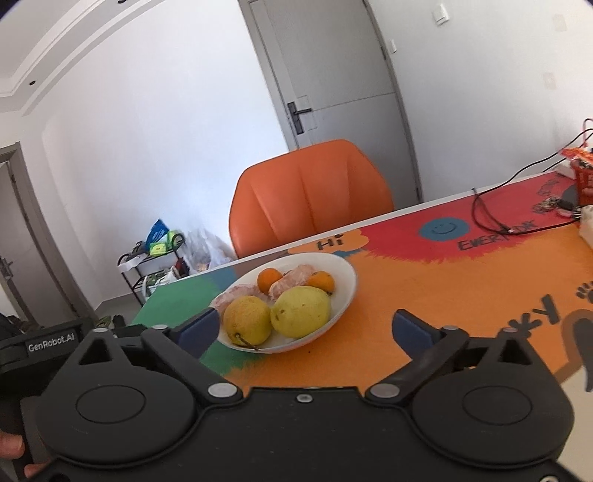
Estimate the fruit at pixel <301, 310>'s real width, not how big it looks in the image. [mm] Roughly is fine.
70
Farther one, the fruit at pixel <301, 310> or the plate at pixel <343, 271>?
plate
